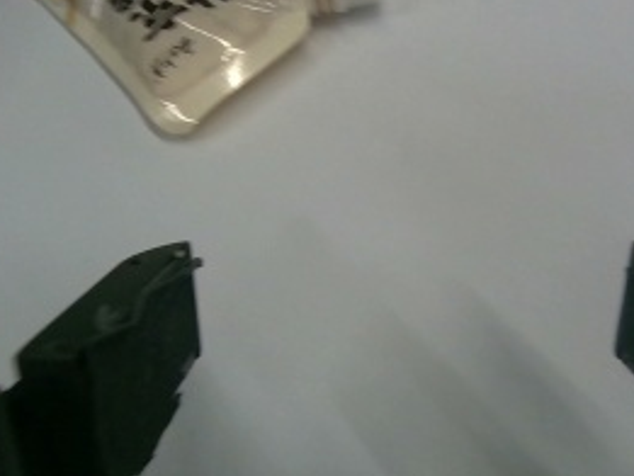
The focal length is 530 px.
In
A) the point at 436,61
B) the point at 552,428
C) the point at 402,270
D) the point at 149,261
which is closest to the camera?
the point at 149,261

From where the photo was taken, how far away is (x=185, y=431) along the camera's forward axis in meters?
0.137

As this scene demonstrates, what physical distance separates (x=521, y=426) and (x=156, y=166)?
0.444ft

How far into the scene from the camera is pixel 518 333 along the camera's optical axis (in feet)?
0.438

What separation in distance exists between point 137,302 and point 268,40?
0.135m

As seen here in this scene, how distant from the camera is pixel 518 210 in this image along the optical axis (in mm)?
150

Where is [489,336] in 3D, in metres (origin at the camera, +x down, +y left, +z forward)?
(0.026, -0.045, 0.135)

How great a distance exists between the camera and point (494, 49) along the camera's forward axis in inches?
7.08

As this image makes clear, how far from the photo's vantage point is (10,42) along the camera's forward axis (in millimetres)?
223

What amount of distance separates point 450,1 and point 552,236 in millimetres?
103

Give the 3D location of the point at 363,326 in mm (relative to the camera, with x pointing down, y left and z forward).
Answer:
(24, -13, 142)

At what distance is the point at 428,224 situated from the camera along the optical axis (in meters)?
0.153

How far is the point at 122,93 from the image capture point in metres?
0.198

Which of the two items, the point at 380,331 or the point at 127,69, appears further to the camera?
the point at 127,69

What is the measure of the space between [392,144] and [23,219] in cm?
12.1

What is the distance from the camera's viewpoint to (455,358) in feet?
0.438

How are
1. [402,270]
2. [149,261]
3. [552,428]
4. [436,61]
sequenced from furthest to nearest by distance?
[436,61] → [402,270] → [552,428] → [149,261]

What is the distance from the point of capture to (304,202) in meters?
0.164

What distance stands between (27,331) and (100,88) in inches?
3.65

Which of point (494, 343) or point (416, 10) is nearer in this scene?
point (494, 343)

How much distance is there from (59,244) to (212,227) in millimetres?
49

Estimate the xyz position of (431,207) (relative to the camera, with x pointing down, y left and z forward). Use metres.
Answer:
(-0.009, -0.034, 0.155)
